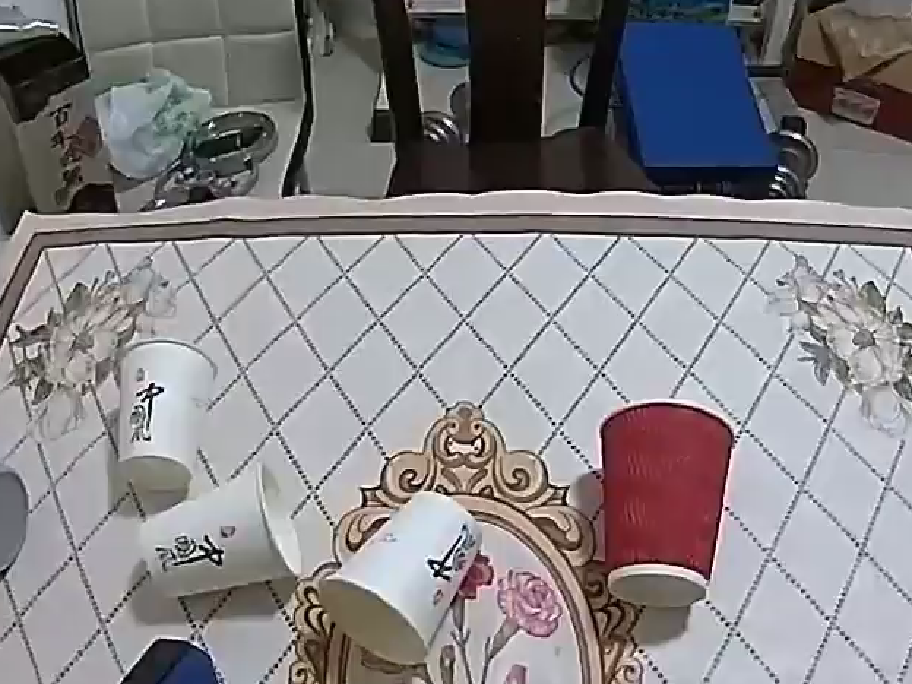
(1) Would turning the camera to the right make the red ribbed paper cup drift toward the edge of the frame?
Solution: no
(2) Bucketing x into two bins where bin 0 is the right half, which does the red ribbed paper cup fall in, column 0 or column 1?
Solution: column 0
